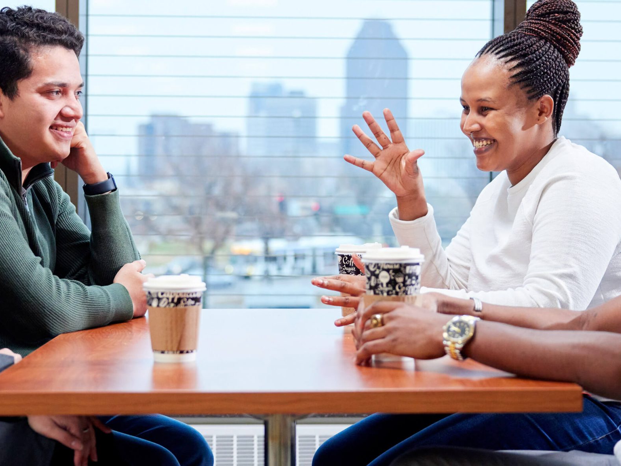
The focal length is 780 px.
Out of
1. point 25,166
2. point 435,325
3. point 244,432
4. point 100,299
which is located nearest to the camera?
point 435,325

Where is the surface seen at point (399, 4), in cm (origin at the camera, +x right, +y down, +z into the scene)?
(31, -80, 274)

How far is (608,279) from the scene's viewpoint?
1676mm

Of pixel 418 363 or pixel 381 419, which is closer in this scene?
pixel 418 363

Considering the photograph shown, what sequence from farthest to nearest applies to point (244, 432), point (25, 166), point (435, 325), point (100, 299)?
point (244, 432), point (25, 166), point (100, 299), point (435, 325)

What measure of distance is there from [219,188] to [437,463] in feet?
5.52

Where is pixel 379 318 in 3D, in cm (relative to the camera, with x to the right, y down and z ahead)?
(10, 12, 112)

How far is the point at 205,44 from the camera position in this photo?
2.71m

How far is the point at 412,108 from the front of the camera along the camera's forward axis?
2.76m

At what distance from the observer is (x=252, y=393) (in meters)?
0.96

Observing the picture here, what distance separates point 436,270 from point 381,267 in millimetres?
785

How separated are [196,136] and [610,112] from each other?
58.1 inches

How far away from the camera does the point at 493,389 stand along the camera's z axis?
97 cm

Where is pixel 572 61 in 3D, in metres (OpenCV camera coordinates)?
(0.64, -0.42, 1.90)

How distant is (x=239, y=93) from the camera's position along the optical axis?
2.73 metres

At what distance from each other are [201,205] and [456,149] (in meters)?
0.92

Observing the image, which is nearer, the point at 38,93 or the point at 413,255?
the point at 413,255

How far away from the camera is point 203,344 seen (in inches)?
52.3

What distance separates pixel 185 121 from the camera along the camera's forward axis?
2.72 m

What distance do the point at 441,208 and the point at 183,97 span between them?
99cm

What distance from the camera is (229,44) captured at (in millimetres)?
2720

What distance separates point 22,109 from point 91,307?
53 centimetres

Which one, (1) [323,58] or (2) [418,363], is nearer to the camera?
(2) [418,363]
